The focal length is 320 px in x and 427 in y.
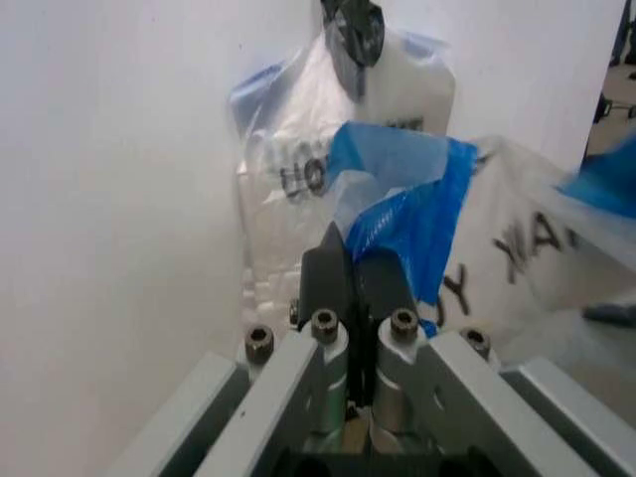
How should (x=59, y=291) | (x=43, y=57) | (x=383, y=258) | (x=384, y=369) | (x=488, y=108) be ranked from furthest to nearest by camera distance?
(x=488, y=108), (x=59, y=291), (x=43, y=57), (x=383, y=258), (x=384, y=369)

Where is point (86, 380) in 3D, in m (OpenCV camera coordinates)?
(-0.328, 0.149, 0.451)

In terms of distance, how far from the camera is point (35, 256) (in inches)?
14.74

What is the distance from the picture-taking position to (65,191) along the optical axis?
14.20 inches

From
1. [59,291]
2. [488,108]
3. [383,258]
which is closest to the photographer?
[383,258]

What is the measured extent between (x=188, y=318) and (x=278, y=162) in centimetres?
22.4

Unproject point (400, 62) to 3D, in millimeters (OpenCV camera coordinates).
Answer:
(108, -173, 415)

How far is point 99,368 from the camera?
0.45 meters

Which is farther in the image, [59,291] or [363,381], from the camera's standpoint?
[59,291]

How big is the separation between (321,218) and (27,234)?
343 millimetres

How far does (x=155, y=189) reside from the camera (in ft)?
1.28

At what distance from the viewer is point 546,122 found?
558 millimetres

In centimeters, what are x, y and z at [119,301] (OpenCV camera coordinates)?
(-26.5, 6.1, 42.7)

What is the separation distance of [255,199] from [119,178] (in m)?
0.16

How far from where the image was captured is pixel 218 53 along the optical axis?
0.36 m

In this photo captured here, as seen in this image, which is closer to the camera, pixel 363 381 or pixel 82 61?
pixel 363 381

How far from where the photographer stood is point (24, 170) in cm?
34.2

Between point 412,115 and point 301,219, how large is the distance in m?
0.19

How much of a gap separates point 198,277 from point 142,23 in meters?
0.24

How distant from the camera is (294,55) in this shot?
0.38m

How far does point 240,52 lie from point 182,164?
123 millimetres

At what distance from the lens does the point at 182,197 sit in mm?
405
